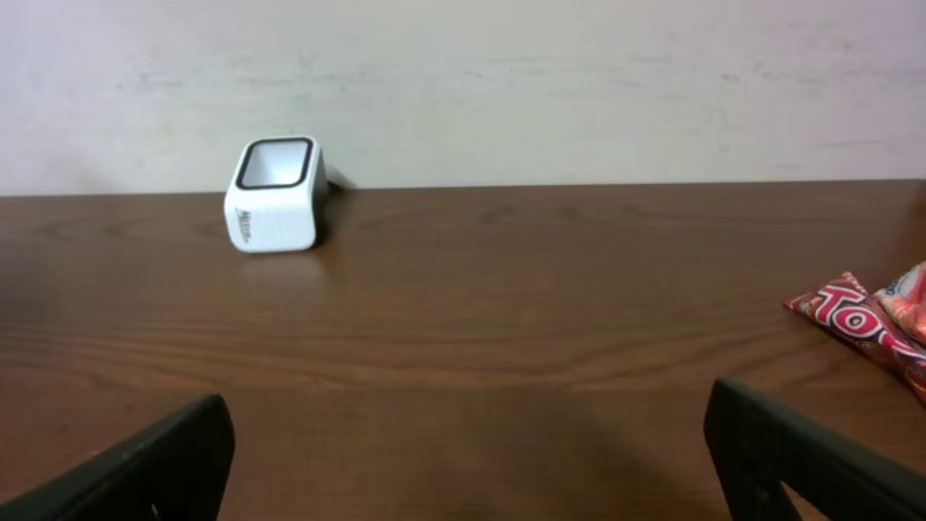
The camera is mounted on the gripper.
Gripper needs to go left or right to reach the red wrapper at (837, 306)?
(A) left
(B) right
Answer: (B)
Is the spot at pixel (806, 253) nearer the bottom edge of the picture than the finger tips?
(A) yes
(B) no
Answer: (B)
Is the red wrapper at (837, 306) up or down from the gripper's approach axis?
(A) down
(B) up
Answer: (A)
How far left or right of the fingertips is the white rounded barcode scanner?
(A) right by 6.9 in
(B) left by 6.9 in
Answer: (B)
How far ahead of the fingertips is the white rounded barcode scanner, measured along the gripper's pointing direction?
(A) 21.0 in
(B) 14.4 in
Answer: (B)
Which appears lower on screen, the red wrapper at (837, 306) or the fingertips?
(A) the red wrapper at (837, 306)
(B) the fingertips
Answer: (B)
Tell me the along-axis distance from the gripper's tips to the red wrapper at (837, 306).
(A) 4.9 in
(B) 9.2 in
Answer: (B)
